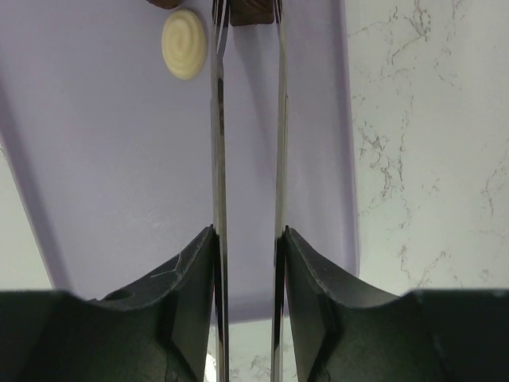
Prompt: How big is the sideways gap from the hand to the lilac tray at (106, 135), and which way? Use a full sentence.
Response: The horizontal offset in the image from the tool tip to the lilac tray is 9.4 centimeters left.

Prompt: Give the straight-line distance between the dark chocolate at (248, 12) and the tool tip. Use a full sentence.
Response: The gap between the jaw tips and the dark chocolate at (248, 12) is about 12.9 centimeters.

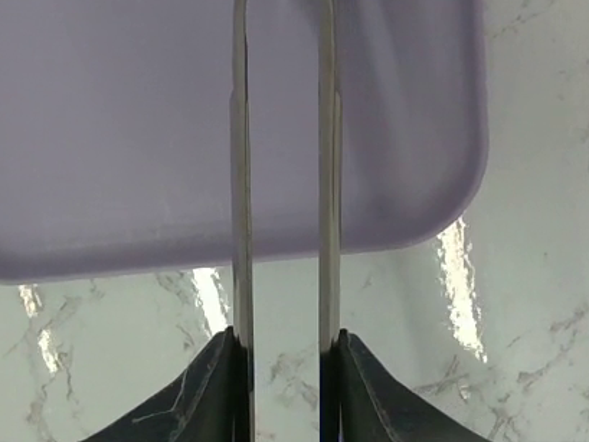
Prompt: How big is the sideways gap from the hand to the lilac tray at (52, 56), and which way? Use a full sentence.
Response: The horizontal offset in the image from the tool tip to the lilac tray is 8.8 centimeters left.

